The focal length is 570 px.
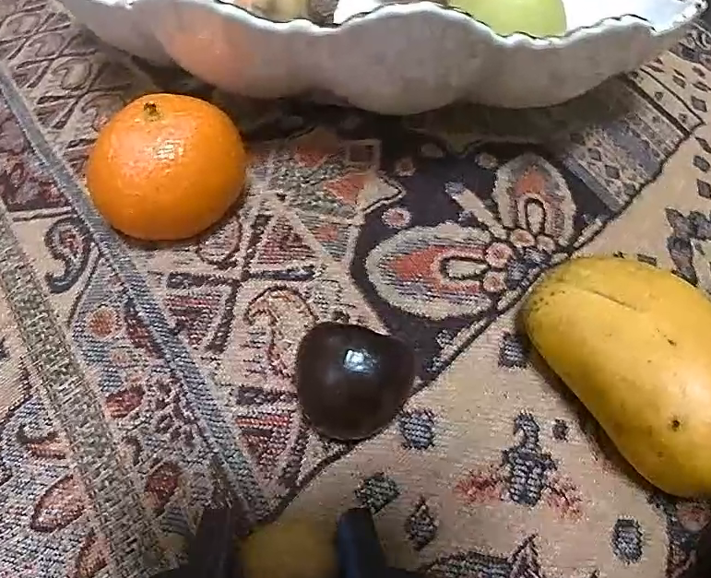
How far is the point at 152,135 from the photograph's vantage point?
14.5 centimetres

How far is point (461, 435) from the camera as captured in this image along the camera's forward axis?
137 millimetres

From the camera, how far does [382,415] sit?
0.127 metres

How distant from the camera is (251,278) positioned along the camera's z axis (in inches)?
6.29

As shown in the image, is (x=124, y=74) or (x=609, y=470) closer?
(x=609, y=470)

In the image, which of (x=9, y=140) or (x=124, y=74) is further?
(x=124, y=74)

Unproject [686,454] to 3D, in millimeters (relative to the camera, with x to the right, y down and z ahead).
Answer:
(78, 34, 111)

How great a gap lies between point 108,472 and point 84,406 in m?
0.020

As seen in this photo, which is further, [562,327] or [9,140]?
[9,140]

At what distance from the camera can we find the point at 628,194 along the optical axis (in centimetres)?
19.5

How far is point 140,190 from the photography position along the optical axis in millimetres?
145

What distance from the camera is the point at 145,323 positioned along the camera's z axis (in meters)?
0.148

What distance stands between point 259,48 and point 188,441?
4.20 inches

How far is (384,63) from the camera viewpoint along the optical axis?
146mm

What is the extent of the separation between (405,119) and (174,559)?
0.167 meters

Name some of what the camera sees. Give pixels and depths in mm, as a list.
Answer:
- dark round fruit (353, 379): 124 mm
- small yellow fruit (286, 564): 100 mm
- white scalloped bowl (384, 62): 145 mm
- yellow mango (650, 374): 118 mm

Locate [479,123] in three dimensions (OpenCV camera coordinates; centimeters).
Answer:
(4.8, -6.5, 20.9)

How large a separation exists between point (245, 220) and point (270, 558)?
0.338ft
